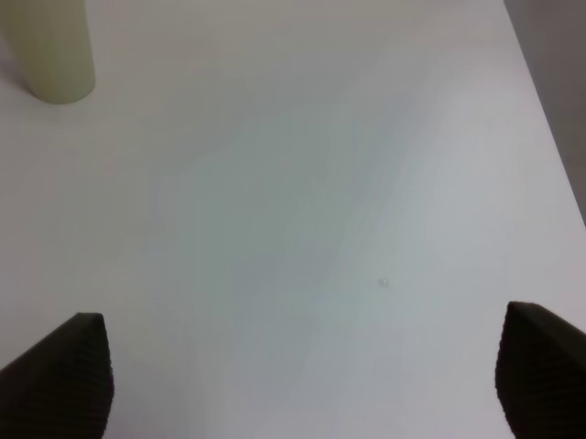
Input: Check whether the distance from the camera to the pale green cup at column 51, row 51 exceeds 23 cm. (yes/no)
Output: Yes.
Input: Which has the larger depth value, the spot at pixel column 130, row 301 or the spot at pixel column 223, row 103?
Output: The spot at pixel column 223, row 103.
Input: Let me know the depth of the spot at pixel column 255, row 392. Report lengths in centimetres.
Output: About 35.2 cm.
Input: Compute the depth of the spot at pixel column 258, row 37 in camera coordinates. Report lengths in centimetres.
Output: About 57.0 cm.
